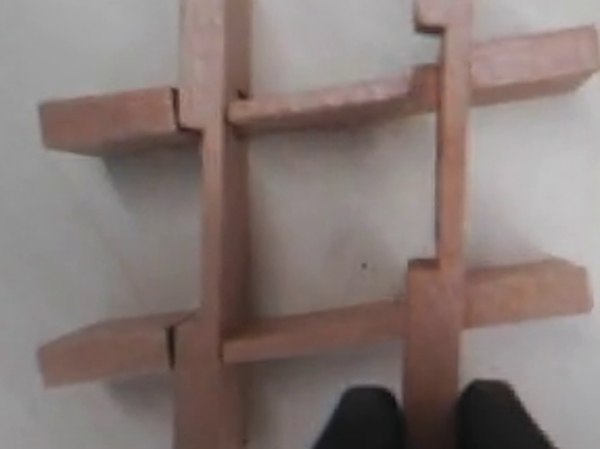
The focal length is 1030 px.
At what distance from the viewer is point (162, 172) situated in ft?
0.538

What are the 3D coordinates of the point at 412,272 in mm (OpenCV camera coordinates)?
(12, 5, 113)

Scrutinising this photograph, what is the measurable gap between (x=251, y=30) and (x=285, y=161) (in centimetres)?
2.1

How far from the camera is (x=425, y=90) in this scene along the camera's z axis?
0.440 feet

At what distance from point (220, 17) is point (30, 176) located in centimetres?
4.7

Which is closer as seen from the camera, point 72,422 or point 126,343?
point 126,343

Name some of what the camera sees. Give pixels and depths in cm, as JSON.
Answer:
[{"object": "wooden lattice puzzle", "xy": [224, 232], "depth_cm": 14.2}]

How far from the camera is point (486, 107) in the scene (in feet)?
0.520

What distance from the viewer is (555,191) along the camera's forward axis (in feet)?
0.519

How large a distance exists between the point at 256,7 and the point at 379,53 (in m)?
0.020

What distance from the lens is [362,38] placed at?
160 millimetres

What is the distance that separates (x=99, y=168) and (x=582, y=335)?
8.0 centimetres

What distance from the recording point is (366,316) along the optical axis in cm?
14.6

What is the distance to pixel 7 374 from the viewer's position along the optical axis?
16.8 cm

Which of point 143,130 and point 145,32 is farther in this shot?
point 145,32

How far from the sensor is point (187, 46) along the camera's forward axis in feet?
0.451

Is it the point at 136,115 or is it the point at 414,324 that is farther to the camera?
the point at 136,115

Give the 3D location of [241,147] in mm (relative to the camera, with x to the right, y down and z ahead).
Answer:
(-9, -11, 153)
